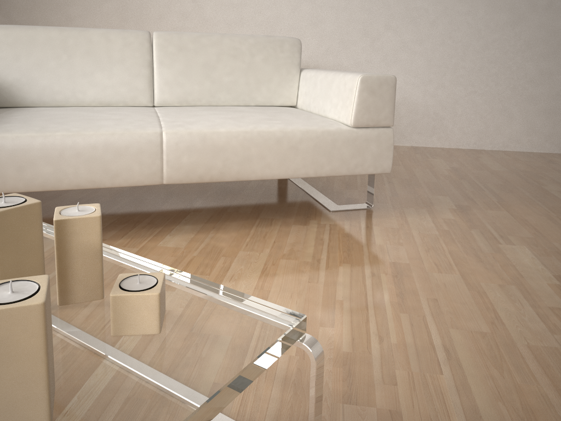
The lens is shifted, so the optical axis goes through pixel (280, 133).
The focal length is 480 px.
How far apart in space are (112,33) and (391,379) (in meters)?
1.80

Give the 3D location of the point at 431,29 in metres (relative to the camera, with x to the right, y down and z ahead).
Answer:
(1.09, -0.75, 3.47)

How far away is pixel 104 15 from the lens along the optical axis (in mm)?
3788

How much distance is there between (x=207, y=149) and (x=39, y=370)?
1.20 metres

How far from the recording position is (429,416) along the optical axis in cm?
86

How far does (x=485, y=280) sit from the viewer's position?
1.41 metres

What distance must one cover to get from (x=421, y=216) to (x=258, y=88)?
0.94 metres

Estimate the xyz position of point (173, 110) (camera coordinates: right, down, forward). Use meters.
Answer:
(-0.45, -0.10, 2.01)

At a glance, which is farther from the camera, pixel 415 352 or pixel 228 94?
pixel 228 94

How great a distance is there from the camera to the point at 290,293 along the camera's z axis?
1.30 meters

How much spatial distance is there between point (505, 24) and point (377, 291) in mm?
2741

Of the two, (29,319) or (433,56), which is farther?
(433,56)

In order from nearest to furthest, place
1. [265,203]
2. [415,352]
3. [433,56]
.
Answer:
[415,352] → [265,203] → [433,56]

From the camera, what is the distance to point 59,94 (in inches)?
80.8

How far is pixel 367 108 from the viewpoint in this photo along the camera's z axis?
1.82m

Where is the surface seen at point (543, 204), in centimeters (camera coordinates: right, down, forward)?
(120, 32, 219)

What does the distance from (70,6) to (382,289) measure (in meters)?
3.47

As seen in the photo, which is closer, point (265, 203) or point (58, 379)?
point (58, 379)

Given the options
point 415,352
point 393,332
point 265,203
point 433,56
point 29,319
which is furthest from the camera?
point 433,56

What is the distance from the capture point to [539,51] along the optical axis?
3.39 meters

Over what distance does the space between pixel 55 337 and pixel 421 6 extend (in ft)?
10.9

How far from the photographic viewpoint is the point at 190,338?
2.14 feet

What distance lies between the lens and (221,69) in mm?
2260
